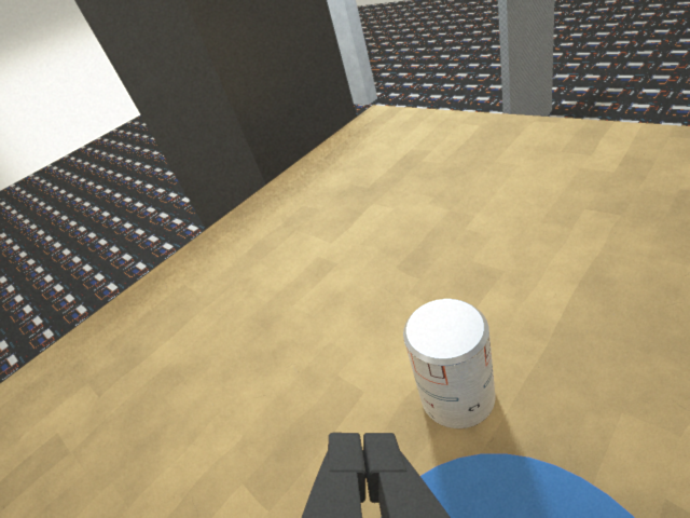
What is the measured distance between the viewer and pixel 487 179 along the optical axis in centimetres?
73.7

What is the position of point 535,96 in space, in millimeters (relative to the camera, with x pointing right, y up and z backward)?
(881, 751, -2076)

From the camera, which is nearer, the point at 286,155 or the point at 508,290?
the point at 508,290

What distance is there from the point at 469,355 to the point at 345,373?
191mm

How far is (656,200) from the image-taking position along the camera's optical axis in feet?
1.964

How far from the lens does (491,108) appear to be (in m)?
2.478

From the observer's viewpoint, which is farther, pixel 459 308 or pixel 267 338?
pixel 267 338

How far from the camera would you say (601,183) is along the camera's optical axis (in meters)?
0.654

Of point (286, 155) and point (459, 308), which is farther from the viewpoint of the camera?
point (286, 155)

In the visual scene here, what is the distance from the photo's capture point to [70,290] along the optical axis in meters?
2.194

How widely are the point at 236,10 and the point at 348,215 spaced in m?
0.625

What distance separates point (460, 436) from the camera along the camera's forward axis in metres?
0.428

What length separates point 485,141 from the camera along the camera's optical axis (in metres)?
0.831

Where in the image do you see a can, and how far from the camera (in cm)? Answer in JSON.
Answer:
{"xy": [452, 362], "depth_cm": 36.6}

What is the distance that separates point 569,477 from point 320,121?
1148mm

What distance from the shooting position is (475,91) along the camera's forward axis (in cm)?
270.1

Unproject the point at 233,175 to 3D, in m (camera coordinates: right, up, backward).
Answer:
(-0.330, 0.247, -1.327)

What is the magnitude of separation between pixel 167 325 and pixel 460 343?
1.539ft
